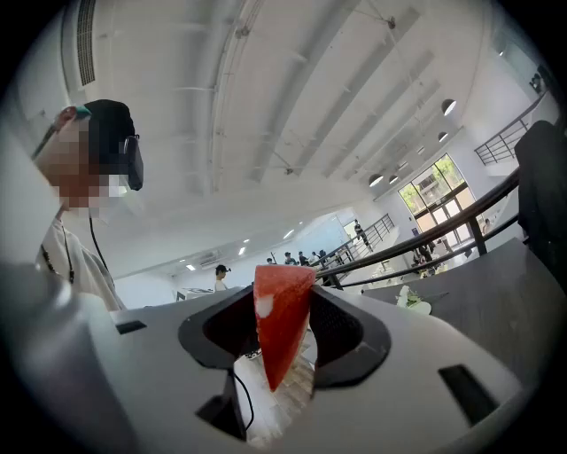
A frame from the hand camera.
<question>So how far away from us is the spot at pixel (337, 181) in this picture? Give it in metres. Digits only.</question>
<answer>4.88</answer>
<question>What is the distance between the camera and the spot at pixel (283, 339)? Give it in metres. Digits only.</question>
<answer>0.07</answer>
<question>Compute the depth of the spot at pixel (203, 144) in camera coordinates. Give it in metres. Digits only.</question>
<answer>1.70</answer>
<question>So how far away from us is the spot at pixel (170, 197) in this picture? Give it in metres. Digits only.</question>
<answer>2.24</answer>
